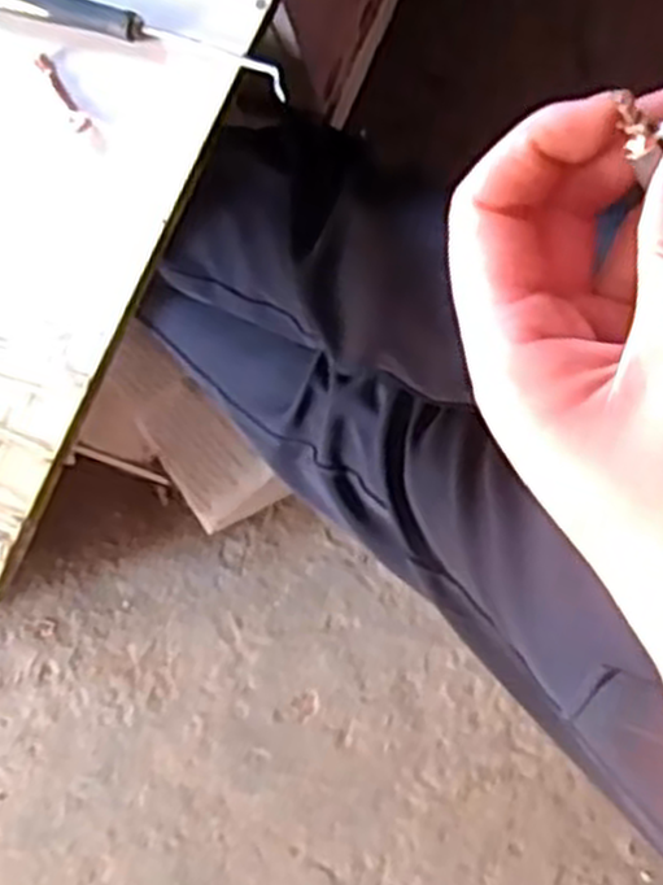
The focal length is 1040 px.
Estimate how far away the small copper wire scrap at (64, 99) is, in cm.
48.4
